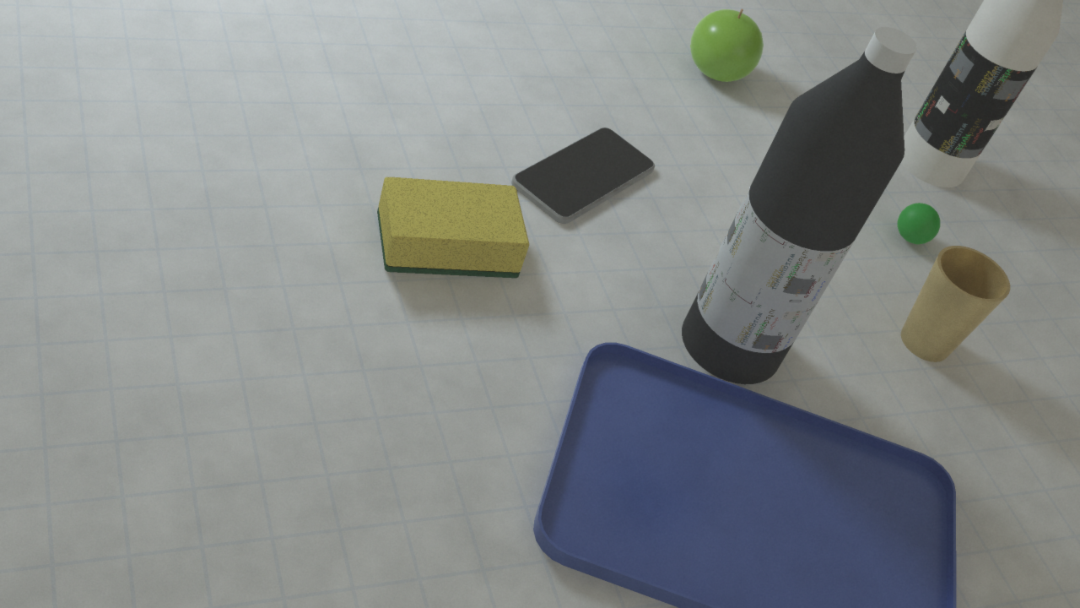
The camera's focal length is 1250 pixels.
Question: nearer the camera? the surface at <805, 19> or the ball at <919, 223>
Answer: ball at <919, 223>

Question: i need the depth for the surface at <735, 73>
(Unit: m)
Answer: 1.289

Question: what depth is the surface at <201, 162> at
(Unit: m)
Answer: 1.038

Question: Depth to the sponge at <451, 228>, please. (Unit: m)
Answer: 1.001

Question: Tell me how far it is between the cup at <951, 306> and the sponge at <451, 228>. (Unit: m)
Answer: 0.423

Question: At what distance from the camera does the bottle at <801, 214> appear in m?
Answer: 0.892

Question: What's the difference between how far the surface at <1074, 186> is and how far the cup at <951, 306> is from the camera in m?
Answer: 0.312

